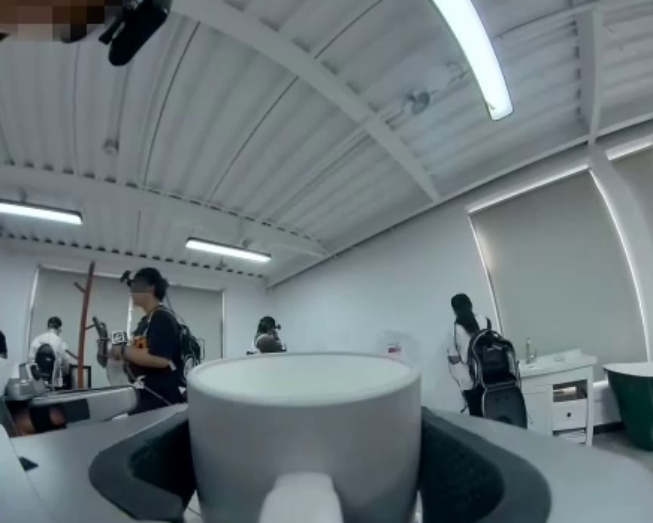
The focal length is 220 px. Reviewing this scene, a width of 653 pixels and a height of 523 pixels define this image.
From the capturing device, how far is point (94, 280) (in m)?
3.09

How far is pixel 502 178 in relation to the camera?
250.1 centimetres

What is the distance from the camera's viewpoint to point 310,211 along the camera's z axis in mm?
3227

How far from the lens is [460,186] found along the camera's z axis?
2.62 m

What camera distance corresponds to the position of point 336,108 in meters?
1.85

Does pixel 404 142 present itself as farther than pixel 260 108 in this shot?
Yes

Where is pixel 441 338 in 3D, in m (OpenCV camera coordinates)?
(1.472, 0.932, 2.615)

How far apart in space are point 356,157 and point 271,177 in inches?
38.23

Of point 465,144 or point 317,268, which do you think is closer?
point 465,144

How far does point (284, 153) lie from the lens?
2.25 metres

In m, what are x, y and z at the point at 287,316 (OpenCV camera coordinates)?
(-0.843, 1.185, 4.766)

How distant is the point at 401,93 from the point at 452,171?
1.32 metres

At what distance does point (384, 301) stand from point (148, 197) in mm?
3472

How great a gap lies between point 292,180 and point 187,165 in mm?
1177

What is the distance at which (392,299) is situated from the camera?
3.24 metres

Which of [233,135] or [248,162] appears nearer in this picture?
[233,135]

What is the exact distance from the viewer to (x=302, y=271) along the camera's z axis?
4.72 metres

